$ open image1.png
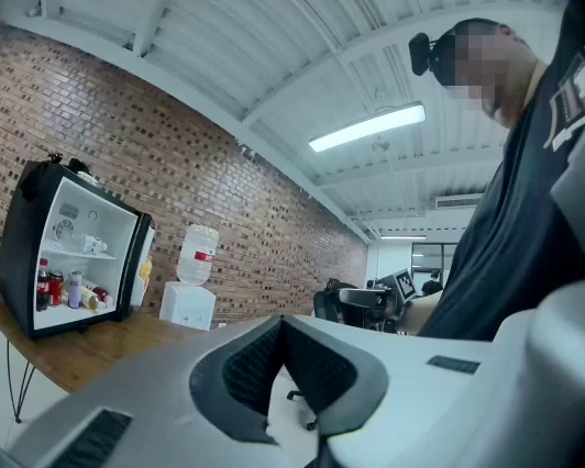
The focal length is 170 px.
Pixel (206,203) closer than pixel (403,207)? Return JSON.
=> {"result": true}
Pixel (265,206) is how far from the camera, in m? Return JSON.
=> {"result_m": 2.08}
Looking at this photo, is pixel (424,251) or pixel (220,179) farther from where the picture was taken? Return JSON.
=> {"result": "pixel (424,251)"}
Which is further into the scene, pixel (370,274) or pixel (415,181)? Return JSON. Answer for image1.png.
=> {"result": "pixel (370,274)"}
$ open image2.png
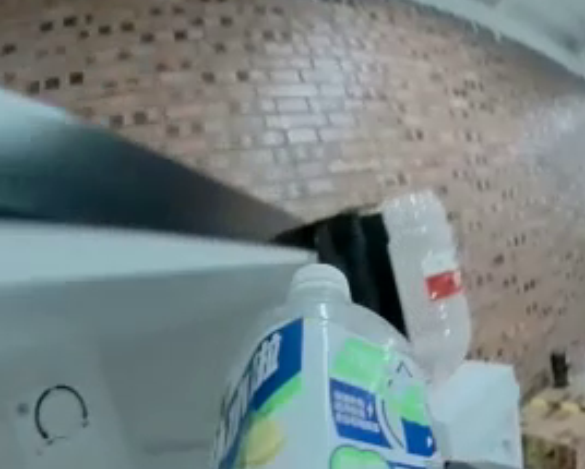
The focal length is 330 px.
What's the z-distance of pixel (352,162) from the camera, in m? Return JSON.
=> {"result_m": 1.22}
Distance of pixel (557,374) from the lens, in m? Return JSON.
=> {"result_m": 1.33}
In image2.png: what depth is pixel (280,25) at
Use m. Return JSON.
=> {"result_m": 1.25}
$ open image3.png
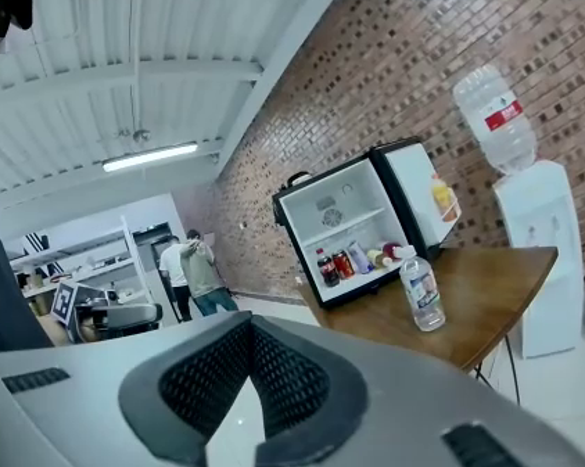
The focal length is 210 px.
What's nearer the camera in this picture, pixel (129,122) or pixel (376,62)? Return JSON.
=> {"result": "pixel (376,62)"}
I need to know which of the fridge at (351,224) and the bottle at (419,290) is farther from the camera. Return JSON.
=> {"result": "fridge"}
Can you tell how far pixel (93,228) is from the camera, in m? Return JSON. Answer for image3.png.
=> {"result_m": 3.39}
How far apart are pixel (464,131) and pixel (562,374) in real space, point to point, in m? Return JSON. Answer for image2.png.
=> {"result_m": 1.37}
